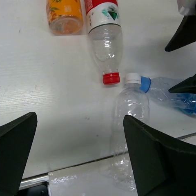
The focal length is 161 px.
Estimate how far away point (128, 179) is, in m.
0.32
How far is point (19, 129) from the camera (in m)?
0.11
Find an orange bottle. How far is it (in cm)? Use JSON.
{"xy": [64, 15], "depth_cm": 26.3}
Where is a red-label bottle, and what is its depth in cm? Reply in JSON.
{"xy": [104, 36], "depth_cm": 28.1}
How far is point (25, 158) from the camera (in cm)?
12.6
